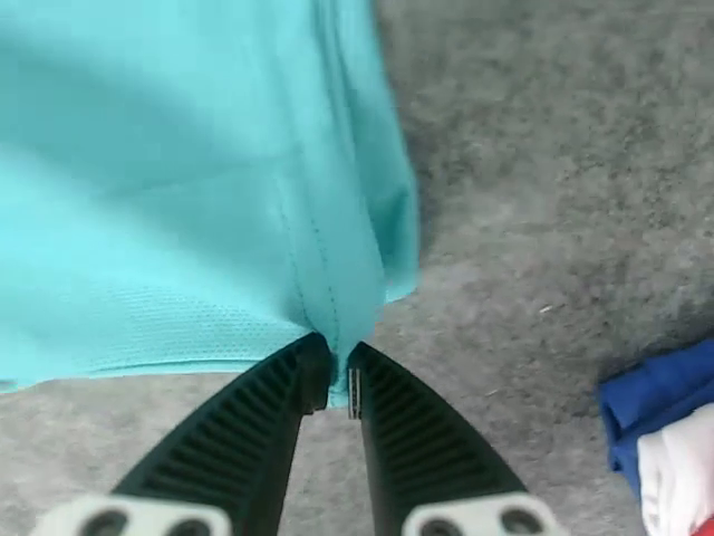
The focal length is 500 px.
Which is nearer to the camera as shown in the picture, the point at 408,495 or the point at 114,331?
the point at 408,495

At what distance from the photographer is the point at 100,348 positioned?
16.4 cm

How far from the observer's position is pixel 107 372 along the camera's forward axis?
0.586 feet

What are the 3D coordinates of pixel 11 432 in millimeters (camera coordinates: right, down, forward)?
(-141, 65, 199)

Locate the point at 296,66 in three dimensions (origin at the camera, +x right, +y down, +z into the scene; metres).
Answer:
(-0.018, -0.051, 0.127)

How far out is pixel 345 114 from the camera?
132mm

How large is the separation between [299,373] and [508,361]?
8.9cm

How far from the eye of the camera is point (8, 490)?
0.701 feet

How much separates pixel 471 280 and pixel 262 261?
65mm

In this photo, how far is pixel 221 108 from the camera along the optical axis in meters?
0.14

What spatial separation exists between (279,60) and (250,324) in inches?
3.06

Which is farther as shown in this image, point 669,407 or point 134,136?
point 669,407

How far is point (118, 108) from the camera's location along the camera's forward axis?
135mm

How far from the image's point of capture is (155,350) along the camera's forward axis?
0.17 m

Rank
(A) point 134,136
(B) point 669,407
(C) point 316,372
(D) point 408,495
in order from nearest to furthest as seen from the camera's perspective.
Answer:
(D) point 408,495
(C) point 316,372
(A) point 134,136
(B) point 669,407

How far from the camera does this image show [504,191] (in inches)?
5.81

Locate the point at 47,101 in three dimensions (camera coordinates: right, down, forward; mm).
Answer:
(-85, -44, 134)

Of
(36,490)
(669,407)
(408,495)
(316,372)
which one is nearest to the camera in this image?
(408,495)

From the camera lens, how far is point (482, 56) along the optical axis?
0.13 metres

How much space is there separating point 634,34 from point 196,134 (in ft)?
0.39

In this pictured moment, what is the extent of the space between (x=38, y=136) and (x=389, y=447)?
0.407ft

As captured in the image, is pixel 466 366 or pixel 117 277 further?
pixel 466 366
